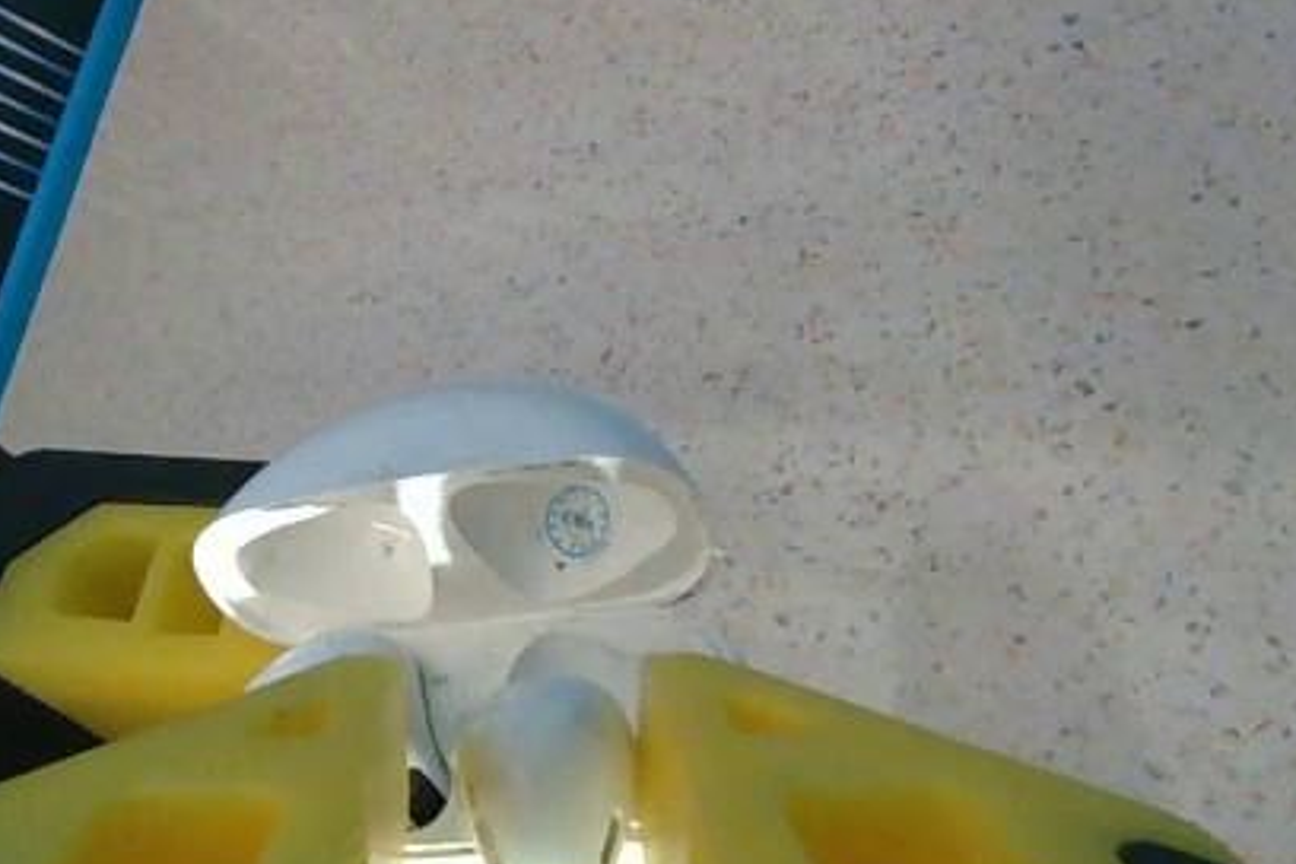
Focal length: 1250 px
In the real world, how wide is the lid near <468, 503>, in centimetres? 2.1
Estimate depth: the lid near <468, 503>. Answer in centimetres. 10.6
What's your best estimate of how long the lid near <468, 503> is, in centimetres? 4.3
